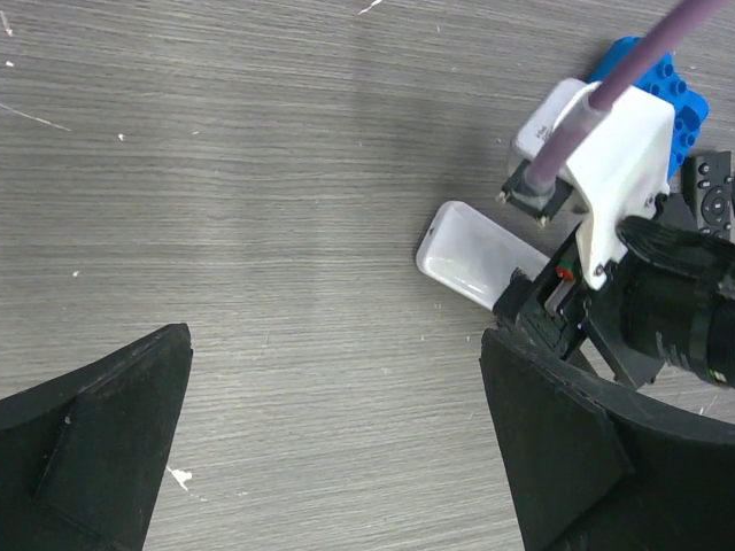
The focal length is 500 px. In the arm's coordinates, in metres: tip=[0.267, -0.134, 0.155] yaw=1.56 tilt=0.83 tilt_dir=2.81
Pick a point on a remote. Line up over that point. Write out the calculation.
Remote: at (706, 171)
Spot straight below the gripper: (252, 287)
Offset right in the image ≈ 0.334 m
Offset up in the image ≈ 0.077 m
Image right, in the arm's axes = (cos(yaw), sin(yaw)) = (cos(1.56), sin(1.56)) = (0.011, 1.000)
Image up, in the arm's axes = (-sin(yaw), cos(yaw)) = (-1.000, 0.011)
Move = offset right × image right + offset up × image up = 0.334 × (0.011, 1.000) + 0.077 × (-1.000, 0.011) = (-0.073, 0.335) m
New position = tip + move = (0.267, -0.134) + (-0.073, 0.335) = (0.194, 0.201) m
Length of the move = √((-0.073)² + 0.335²) = 0.343 m
Lined up to begin with (within 0.02 m)? 0.343 ≥ 0.02, so no
